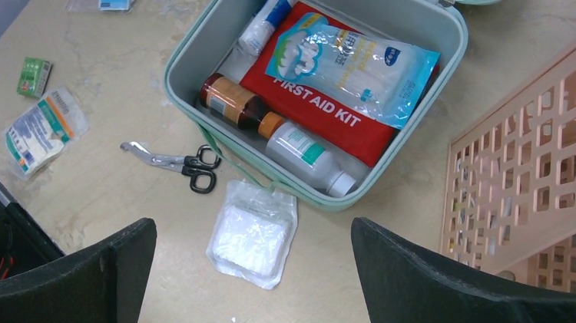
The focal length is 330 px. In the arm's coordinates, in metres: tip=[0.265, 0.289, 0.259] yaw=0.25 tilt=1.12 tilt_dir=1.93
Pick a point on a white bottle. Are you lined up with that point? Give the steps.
White bottle: pixel (294, 149)
Spot straight below the gripper: (302, 246)
Error right in the picture ~ -0.001 m
Error up in the picture ~ 0.098 m
Picture right, in the arm's axes = (cos(yaw), sin(yaw)) = (cos(0.25), sin(0.25)) = (0.969, 0.247)
Picture up, in the arm's axes = (-sin(yaw), cos(yaw)) = (-0.247, 0.969)
Move = error right * picture right + error up * picture up = -0.001 * (0.969, 0.247) + 0.098 * (-0.247, 0.969) = (-0.025, 0.095) m
New position = tip + move = (0.265, 0.289) + (-0.025, 0.095) = (0.240, 0.384) m
Distance to move = sqrt((-0.025)**2 + 0.095**2) = 0.098 m
Lined up (within 0.02 m)? 0.098 >= 0.02, so no
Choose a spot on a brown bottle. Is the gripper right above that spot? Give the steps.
Brown bottle: pixel (230, 101)
Spot straight below the gripper: (302, 246)
Error right in the picture ~ -0.071 m
Error up in the picture ~ 0.159 m
Picture right, in the arm's axes = (cos(yaw), sin(yaw)) = (cos(0.25), sin(0.25)) = (0.969, 0.247)
Picture up, in the arm's axes = (-sin(yaw), cos(yaw)) = (-0.247, 0.969)
Move = error right * picture right + error up * picture up = -0.071 * (0.969, 0.247) + 0.159 * (-0.247, 0.969) = (-0.108, 0.137) m
New position = tip + move = (0.265, 0.289) + (-0.108, 0.137) = (0.157, 0.426) m
Distance to move = sqrt((-0.108)**2 + 0.137**2) = 0.174 m
Lined up (within 0.02 m)? 0.174 >= 0.02, so no
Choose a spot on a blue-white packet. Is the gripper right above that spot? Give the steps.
Blue-white packet: pixel (369, 70)
Spot straight below the gripper: (302, 246)
Error right in the picture ~ 0.082 m
Error up in the picture ~ 0.187 m
Picture right, in the arm's axes = (cos(yaw), sin(yaw)) = (cos(0.25), sin(0.25)) = (0.969, 0.247)
Picture up, in the arm's axes = (-sin(yaw), cos(yaw)) = (-0.247, 0.969)
Move = error right * picture right + error up * picture up = 0.082 * (0.969, 0.247) + 0.187 * (-0.247, 0.969) = (0.033, 0.201) m
New position = tip + move = (0.265, 0.289) + (0.033, 0.201) = (0.298, 0.490) m
Distance to move = sqrt(0.033**2 + 0.201**2) = 0.204 m
Lined up (within 0.02 m)? 0.204 >= 0.02, so no
